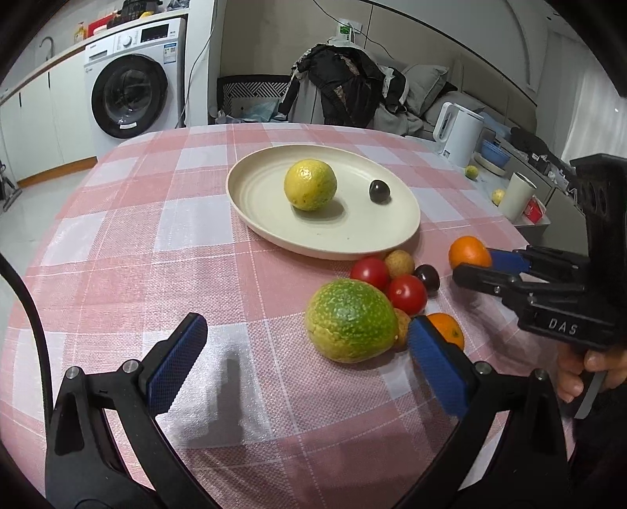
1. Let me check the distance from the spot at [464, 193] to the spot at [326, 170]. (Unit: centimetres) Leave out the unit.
30.0
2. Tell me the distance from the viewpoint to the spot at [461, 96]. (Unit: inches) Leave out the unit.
45.6
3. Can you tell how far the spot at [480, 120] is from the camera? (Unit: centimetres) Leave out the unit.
62.2
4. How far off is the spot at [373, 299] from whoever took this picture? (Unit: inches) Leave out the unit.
4.6
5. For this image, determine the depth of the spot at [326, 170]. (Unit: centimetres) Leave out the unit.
20.6
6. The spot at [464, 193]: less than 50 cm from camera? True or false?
True.
